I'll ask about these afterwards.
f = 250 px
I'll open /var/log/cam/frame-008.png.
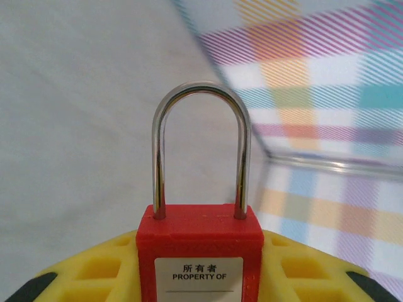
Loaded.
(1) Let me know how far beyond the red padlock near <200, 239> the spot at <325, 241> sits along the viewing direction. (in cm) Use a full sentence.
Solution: In this image, the spot at <325, 241> is behind the red padlock near <200, 239> by roughly 70.4 cm.
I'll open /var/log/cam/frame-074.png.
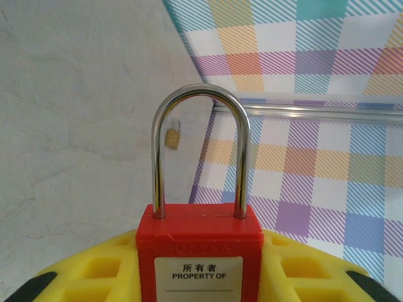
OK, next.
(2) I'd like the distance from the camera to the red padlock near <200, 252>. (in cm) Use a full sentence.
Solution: The distance from the camera to the red padlock near <200, 252> is 7.4 cm.
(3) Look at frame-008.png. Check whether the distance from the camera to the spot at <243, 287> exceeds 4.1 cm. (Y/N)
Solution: Y.
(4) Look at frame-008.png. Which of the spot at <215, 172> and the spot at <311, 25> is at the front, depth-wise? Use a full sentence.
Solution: In the depth comparison of the spot at <215, 172> and the spot at <311, 25>, the closer one is the spot at <311, 25>.
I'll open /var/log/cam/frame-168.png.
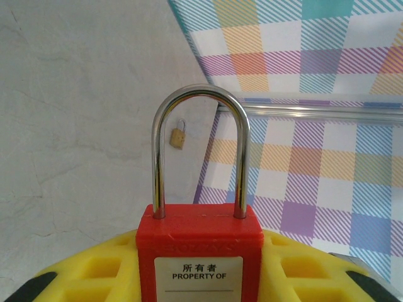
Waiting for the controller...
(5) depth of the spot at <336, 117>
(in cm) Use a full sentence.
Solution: The camera is separated from the spot at <336, 117> by 75.2 cm.
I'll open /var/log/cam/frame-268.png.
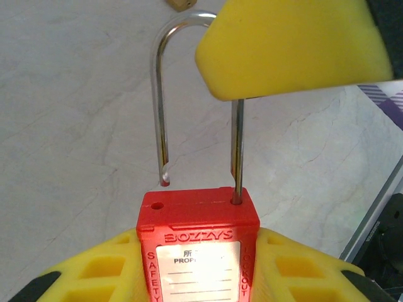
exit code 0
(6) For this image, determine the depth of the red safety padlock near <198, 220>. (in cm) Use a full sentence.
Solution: The camera sees the red safety padlock near <198, 220> at a depth of 7.7 cm.
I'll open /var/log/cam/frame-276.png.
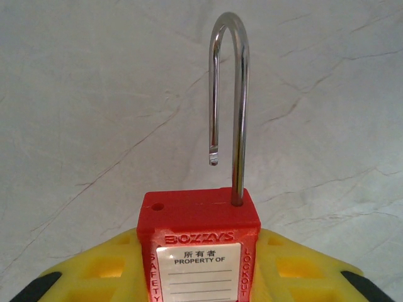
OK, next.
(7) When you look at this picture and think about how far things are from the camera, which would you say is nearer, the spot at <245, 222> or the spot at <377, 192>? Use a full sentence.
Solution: From the camera's viewpoint, the closer of the spot at <245, 222> and the spot at <377, 192> is the spot at <245, 222>.
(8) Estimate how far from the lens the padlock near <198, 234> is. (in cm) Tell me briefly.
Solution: The camera depth at the padlock near <198, 234> is 7.5 cm.
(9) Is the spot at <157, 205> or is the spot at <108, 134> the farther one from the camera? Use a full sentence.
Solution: Of the spot at <157, 205> and the spot at <108, 134>, the one with the larger depth is the spot at <108, 134>.
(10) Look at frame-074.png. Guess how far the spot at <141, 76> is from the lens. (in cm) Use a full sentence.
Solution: The spot at <141, 76> lies at roughly 46.4 cm from the camera.
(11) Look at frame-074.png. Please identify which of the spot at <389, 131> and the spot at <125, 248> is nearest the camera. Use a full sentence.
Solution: Of the spot at <389, 131> and the spot at <125, 248>, the camera is closer to the spot at <125, 248>.
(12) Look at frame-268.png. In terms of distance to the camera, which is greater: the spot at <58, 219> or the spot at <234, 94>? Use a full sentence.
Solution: Seen from the camera, of the spot at <58, 219> and the spot at <234, 94> the further one is the spot at <58, 219>.
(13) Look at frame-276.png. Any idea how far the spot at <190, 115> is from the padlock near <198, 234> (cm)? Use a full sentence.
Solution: The segment joining the spot at <190, 115> and the padlock near <198, 234> has a length of 7.6 cm.
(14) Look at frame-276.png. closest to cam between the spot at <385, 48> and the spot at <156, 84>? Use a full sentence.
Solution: The spot at <385, 48> and the spot at <156, 84> differ in depth, and the closer of them is the spot at <156, 84>.
